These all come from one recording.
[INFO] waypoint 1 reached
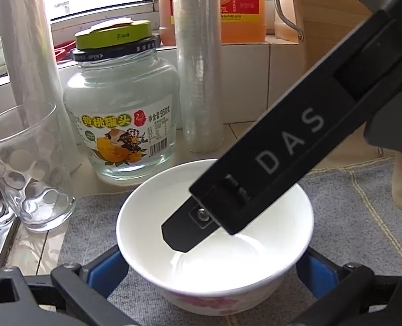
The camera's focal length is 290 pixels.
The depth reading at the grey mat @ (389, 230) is 0.198 metres.
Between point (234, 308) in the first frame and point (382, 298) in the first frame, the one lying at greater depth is point (234, 308) in the first frame.
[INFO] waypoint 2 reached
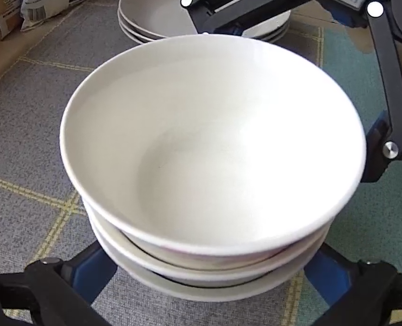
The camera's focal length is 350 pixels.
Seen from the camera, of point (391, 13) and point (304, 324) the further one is point (304, 324).
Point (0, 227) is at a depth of 0.214 metres.
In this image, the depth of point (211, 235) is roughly 0.132 metres.
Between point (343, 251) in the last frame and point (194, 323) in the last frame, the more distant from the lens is point (343, 251) in the last frame.
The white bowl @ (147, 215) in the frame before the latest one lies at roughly 0.171 metres from the camera.
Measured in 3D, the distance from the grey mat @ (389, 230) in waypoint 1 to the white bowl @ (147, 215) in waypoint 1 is 0.195 metres.
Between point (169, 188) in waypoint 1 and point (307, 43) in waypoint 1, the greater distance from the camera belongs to point (307, 43) in waypoint 1.
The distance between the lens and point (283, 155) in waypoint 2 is 0.152 metres.
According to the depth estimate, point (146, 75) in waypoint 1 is 0.237 metres from the camera.
